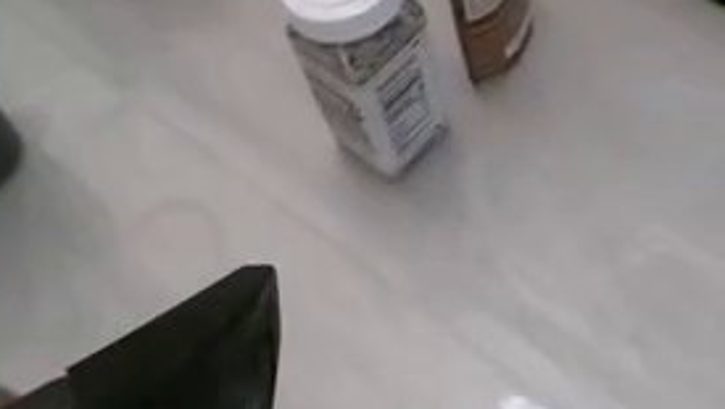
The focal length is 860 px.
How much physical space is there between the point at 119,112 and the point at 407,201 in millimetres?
162

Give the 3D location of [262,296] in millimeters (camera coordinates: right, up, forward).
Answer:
(-11, -10, 99)

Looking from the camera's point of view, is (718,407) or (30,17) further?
(30,17)

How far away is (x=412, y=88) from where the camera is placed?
0.345 meters

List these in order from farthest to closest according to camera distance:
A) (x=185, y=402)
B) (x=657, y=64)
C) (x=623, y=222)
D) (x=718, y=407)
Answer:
(x=657, y=64)
(x=623, y=222)
(x=718, y=407)
(x=185, y=402)

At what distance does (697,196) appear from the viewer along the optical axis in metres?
0.349

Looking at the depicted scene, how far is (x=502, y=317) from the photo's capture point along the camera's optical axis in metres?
0.343

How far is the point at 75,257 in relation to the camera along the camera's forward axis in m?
0.405

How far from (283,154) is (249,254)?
0.053 meters

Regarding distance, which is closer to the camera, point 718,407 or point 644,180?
point 718,407

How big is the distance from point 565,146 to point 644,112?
3.9 centimetres

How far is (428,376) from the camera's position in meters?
0.339

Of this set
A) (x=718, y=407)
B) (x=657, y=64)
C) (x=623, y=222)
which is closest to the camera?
(x=718, y=407)

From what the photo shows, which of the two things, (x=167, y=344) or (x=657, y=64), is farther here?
(x=657, y=64)

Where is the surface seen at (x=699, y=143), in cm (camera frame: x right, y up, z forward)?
(14.7, 2.6, 36.0)

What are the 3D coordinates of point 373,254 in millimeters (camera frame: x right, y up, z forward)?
(6, -21, 371)

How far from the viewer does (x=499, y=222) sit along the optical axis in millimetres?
364

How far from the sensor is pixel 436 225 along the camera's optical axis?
37.1cm

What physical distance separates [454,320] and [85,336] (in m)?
0.160

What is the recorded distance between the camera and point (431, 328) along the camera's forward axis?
0.349 metres

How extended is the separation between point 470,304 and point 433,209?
1.90 inches

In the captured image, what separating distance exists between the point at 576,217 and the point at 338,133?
0.108 m

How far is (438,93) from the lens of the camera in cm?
37.4
